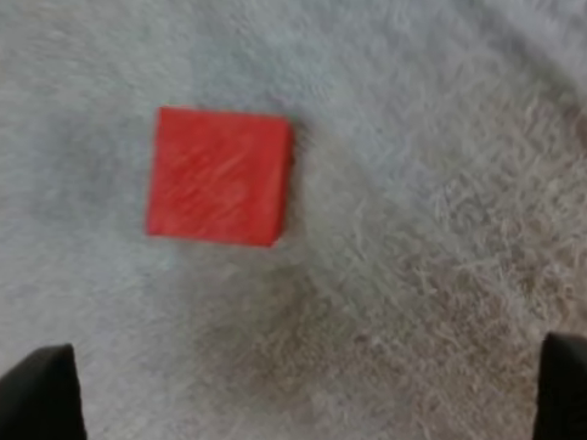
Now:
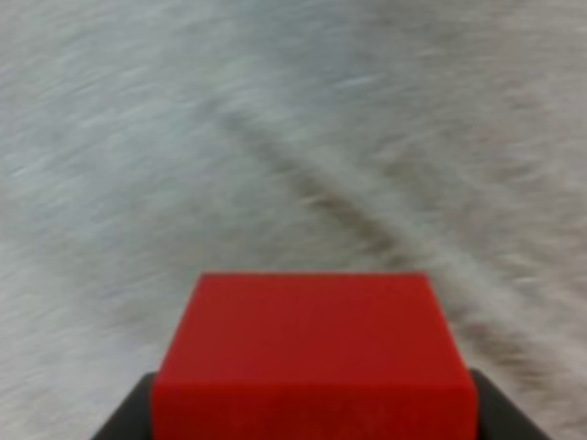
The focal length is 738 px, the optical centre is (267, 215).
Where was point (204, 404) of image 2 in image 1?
moved
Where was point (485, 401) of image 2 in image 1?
on the gripper
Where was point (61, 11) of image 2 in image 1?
out of view
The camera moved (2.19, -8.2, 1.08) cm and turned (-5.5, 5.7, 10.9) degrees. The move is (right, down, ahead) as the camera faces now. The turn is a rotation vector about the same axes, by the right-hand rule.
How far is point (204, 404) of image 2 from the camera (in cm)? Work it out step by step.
In image 1: it moved, so can't triangulate
Estimated depth ≈ 9.1 cm
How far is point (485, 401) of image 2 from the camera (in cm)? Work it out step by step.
In image 1: it moves with the camera, so can't triangulate
Estimated depth ≈ 9.9 cm
